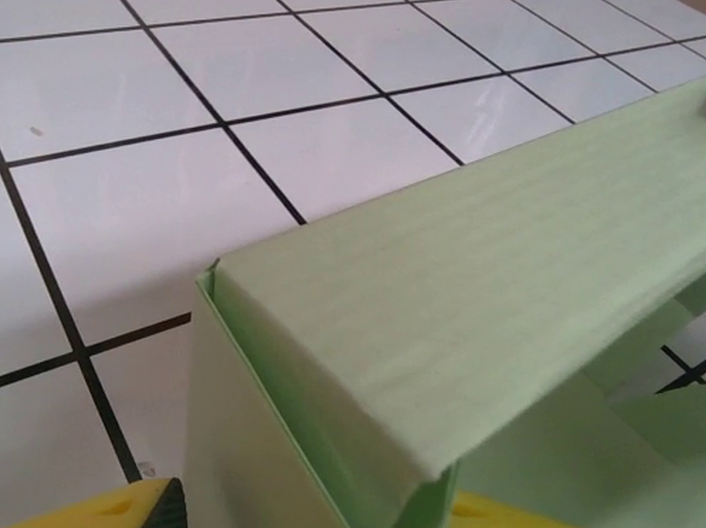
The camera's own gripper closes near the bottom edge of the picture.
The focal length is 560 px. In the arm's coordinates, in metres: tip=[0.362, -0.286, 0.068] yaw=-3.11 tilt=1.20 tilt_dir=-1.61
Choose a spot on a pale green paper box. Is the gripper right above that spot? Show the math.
Pale green paper box: pixel (374, 339)
Going straight down, the gripper lands at: (289, 505)
Gap right in the image ≈ 0.002 m
Gap up in the image ≈ 0.002 m
Image right, in the arm's axes = (cos(yaw), sin(yaw)) = (cos(-3.11), sin(-3.11)) = (-1.000, -0.032)
Image up, in the arm's axes = (-sin(yaw), cos(yaw)) = (0.032, -1.000)
Move = gap right · image right + gap up · image up = 0.002 · (-1.000, -0.032) + 0.002 · (0.032, -1.000) = (-0.002, -0.002) m
New position = tip + move = (0.362, -0.286) + (-0.002, -0.002) = (0.360, -0.288) m
Distance to move = √((-0.002)² + (-0.002)²) = 0.003 m
Lined up (within 0.02 m)? 0.003 < 0.02, so yes
